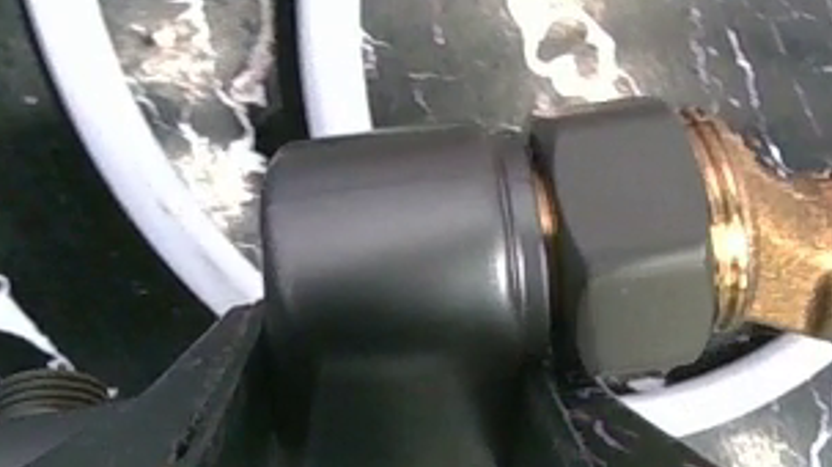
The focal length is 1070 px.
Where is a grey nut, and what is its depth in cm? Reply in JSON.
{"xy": [632, 287], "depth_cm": 10.5}
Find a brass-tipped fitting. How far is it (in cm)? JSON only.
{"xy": [816, 256], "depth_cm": 11.5}
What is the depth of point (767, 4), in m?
0.32
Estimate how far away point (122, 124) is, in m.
0.24
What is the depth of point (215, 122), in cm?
25.5
